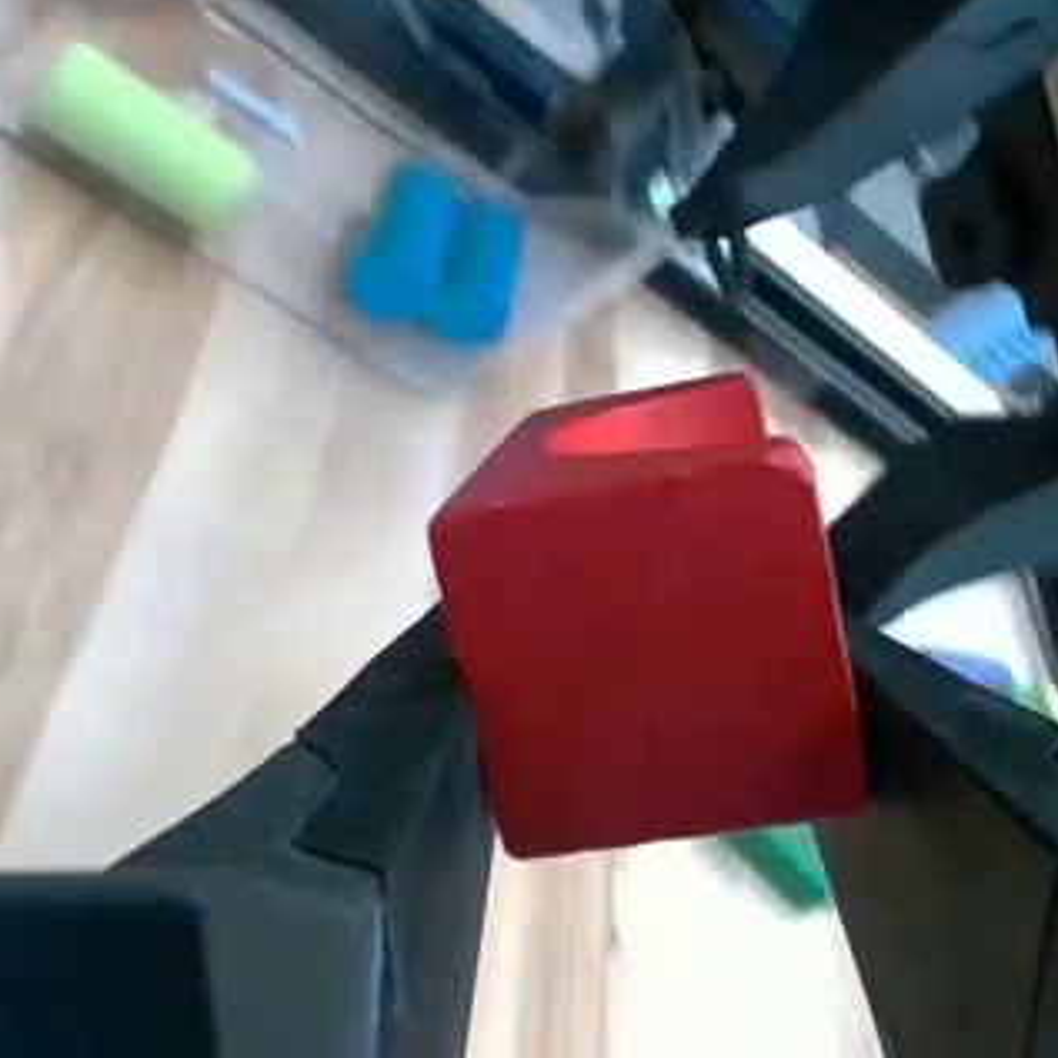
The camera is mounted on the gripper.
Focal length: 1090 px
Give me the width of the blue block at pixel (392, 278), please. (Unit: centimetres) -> Approximately 2.7 cm.
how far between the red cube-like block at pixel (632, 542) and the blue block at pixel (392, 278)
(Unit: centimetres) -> Approximately 29.4 cm.
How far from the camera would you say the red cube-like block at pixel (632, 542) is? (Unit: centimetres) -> Approximately 8.2 cm.
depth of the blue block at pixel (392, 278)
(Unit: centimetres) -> Approximately 36.2 cm.
